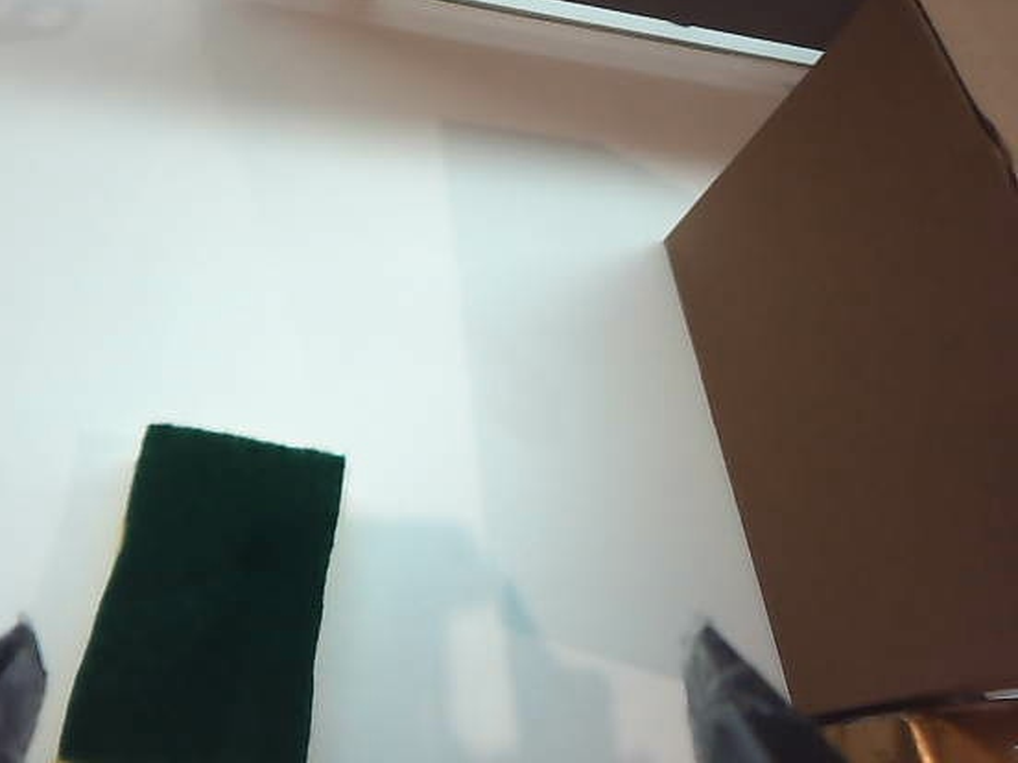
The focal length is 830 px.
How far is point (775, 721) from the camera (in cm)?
8.1
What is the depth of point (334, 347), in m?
0.358
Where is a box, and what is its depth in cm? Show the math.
Location: (843, 264)
Edges: (841, 32), (841, 710)
Apparent size = 710 − 32 = 678 px
Real size ≈ 25.7 cm
Depth = focal length × real size ÷ apparent size = 830 × 25.7 ÷ 678 = 31.5 cm
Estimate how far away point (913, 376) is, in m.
0.287
